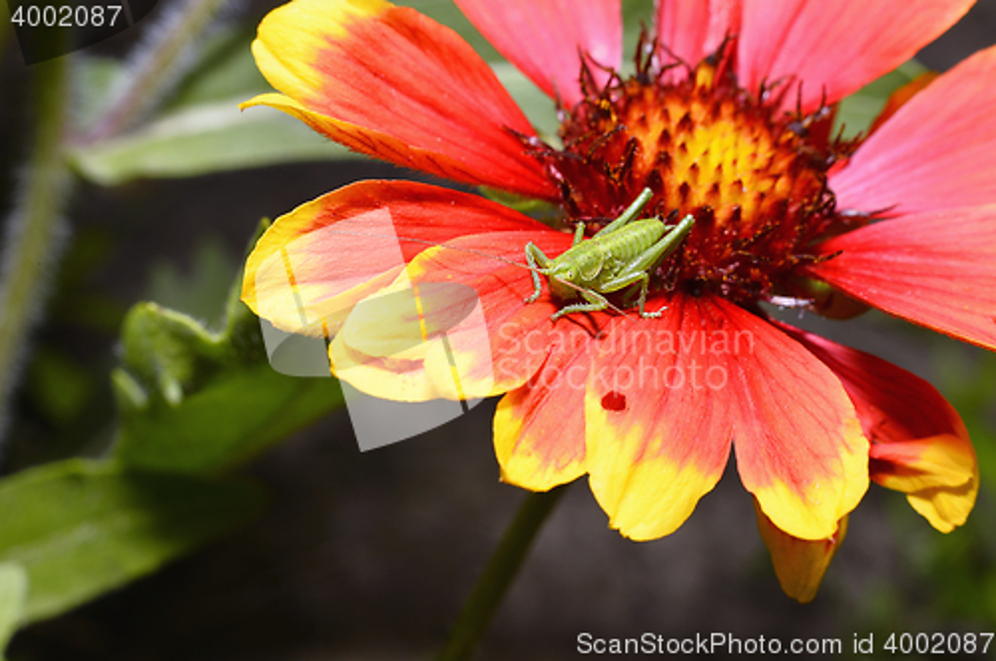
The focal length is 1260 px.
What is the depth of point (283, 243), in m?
0.090
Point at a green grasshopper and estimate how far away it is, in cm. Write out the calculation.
Position in the image: (608, 261)
Endpoints: (526, 299), (694, 221)
Size in pixels = √((694 - 526)² + (299 - 221)²) = 185 px
Physical size ≈ 1.4 cm
Distance from the camera = focal length × physical size / size in pixels = 1260 × 1.4 / 185 = 9.5 cm
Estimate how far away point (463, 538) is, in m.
0.197
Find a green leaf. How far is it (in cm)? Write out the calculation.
Position in the image: (206, 144)
Endpoints: (72, 158), (359, 156)
Size in pixels = √((359 - 72)² + (158 - 156)²) = 287 px
Physical size ≈ 3.4 cm
Distance from the camera = focal length × physical size / size in pixels = 1260 × 3.4 / 287 = 14.9 cm
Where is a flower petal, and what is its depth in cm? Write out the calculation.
Position in the image: (355, 245)
Endpoints: (244, 293), (518, 214)
Size in pixels = √((518 - 244)² + (293 - 214)²) = 285 px
Physical size ≈ 2.1 cm
Distance from the camera = focal length × physical size / size in pixels = 1260 × 2.1 / 285 = 9.3 cm
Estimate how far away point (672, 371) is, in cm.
9.4
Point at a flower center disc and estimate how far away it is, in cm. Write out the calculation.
Position in the image: (704, 172)
Endpoints: (568, 116), (843, 227)
Size in pixels = √((843 - 568)² + (227 - 116)²) = 297 px
Physical size ≈ 2.6 cm
Distance from the camera = focal length × physical size / size in pixels = 1260 × 2.6 / 297 = 11.0 cm
